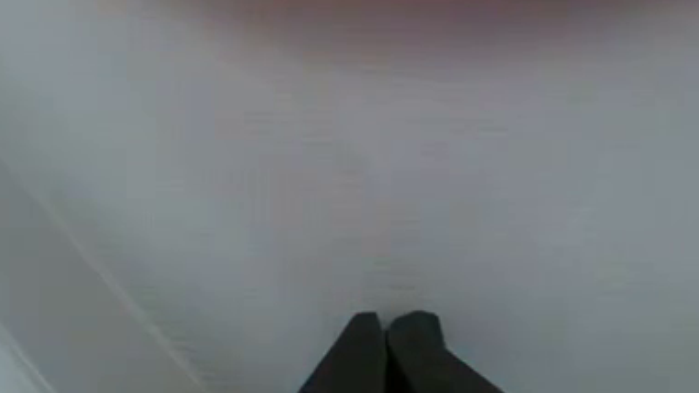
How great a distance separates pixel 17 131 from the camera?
0.118 m

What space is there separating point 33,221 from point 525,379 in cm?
10.1

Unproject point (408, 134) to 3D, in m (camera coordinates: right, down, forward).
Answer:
(0.011, -0.011, 0.113)

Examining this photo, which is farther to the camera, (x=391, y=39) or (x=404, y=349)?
(x=391, y=39)

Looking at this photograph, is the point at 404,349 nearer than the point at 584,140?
Yes

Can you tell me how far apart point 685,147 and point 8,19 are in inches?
5.29

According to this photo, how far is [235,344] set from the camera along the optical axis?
0.369ft

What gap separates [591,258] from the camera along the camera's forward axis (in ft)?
0.358

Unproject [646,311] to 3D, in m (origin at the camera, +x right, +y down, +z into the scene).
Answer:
(0.054, 0.021, 0.108)

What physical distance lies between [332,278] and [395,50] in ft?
0.147

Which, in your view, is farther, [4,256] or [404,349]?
[4,256]

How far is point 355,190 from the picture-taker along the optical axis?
113 millimetres

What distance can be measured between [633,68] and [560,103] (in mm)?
14

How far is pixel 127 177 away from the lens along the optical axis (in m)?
0.116

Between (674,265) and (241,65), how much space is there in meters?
0.089

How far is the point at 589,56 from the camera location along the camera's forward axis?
11.2 cm

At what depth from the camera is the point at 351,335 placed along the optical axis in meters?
0.091

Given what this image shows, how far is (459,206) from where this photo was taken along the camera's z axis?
0.366 feet

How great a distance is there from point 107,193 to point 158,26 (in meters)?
0.035

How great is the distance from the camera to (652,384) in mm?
107

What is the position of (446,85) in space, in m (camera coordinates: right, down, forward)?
(0.018, -0.021, 0.113)
